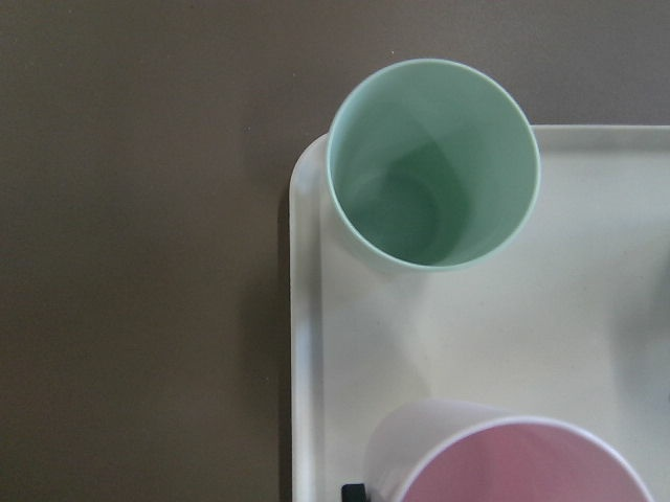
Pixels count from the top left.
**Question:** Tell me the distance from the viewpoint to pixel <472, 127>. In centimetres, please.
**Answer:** The depth is 19.9 cm.

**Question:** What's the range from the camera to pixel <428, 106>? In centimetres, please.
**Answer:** 20.0 cm from the camera.

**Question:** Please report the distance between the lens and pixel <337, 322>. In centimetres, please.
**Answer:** Pixel <337, 322> sits about 24.3 cm away.

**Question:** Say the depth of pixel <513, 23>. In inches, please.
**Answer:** It's about 11.0 in away.

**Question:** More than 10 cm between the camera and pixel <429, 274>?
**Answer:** yes

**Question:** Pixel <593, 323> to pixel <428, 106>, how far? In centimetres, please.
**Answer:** Looks like 14.3 cm.

